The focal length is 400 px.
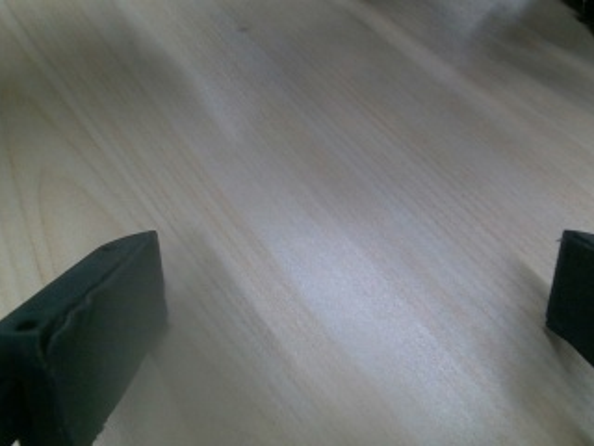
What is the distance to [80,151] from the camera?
126 millimetres

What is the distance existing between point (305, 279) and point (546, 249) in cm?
6.3

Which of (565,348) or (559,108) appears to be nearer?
(565,348)

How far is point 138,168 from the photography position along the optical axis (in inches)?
4.78

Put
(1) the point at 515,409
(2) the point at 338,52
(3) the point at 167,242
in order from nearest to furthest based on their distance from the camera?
(1) the point at 515,409 → (3) the point at 167,242 → (2) the point at 338,52

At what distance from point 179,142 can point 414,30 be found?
9.1cm

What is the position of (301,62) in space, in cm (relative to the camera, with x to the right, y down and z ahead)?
(0.2, -5.5, 13.7)

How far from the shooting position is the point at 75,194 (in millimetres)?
118

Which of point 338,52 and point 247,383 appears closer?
point 247,383

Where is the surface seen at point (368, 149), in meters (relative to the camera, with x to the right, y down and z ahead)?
(0.021, -0.022, 0.119)

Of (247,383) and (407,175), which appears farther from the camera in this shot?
(407,175)

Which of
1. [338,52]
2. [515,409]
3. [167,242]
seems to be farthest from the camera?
[338,52]

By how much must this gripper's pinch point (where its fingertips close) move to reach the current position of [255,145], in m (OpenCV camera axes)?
(-0.027, -0.029, 0.010)

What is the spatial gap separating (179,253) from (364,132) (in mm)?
64

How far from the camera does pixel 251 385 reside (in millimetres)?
92

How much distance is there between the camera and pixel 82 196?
118 mm

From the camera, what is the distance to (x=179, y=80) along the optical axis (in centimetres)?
13.7

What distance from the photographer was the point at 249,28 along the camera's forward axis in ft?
0.48

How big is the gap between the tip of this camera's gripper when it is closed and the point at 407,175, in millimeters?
26

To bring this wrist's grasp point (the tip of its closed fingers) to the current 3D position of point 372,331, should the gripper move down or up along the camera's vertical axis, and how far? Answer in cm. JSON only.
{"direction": "down", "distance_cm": 1.9}

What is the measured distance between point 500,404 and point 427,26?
0.12 meters

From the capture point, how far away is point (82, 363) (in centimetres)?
6.1

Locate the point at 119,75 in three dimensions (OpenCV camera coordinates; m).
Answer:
(-0.060, -0.050, 0.140)

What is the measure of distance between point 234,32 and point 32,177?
0.268ft

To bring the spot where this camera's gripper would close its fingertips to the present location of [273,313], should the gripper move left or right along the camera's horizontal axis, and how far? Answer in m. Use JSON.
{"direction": "left", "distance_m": 0.021}

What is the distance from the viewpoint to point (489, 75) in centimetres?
12.9
